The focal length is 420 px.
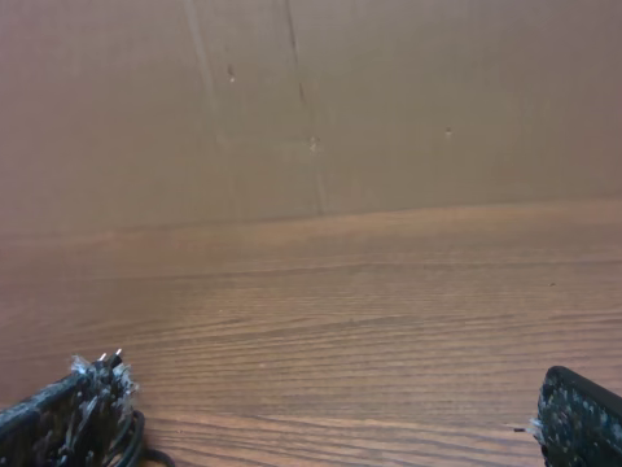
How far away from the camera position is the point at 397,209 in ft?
2.06

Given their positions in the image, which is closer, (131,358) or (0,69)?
(131,358)

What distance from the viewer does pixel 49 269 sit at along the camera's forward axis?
0.67 metres

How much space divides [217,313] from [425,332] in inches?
8.91

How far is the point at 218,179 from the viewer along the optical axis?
677 mm

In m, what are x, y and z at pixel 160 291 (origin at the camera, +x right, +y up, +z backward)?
(-0.188, -0.072, -0.539)

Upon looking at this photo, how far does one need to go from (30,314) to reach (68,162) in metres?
0.29

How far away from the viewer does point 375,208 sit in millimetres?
634

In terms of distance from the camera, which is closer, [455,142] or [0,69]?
[455,142]

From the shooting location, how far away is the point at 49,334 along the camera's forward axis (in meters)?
0.50

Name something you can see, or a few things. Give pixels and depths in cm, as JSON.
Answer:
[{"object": "plain brown wall", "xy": [446, 105], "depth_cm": 55.0}]

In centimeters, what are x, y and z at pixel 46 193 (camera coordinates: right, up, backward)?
(-46.8, 7.0, -77.0)

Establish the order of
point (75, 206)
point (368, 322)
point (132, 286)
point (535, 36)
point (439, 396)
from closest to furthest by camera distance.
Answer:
1. point (439, 396)
2. point (368, 322)
3. point (535, 36)
4. point (132, 286)
5. point (75, 206)

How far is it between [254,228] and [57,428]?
0.59 meters

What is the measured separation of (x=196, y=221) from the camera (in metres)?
0.72

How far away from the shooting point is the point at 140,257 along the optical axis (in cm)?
64.3

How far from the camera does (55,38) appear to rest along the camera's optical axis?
639 millimetres

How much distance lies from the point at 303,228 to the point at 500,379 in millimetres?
371
